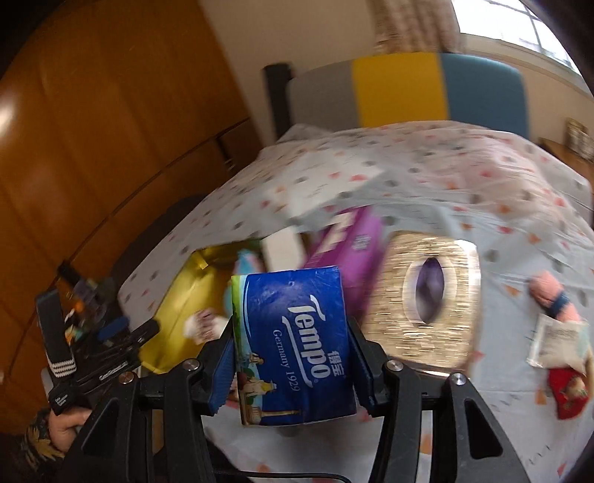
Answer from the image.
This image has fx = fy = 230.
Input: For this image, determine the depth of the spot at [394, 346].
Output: 16.5 cm
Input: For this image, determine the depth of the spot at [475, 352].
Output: 13.7 cm
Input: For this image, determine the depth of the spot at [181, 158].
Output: 108.0 cm
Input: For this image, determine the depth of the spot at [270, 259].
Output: 37.2 cm
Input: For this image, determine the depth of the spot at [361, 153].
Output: 61.1 cm
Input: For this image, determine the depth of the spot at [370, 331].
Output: 18.3 cm
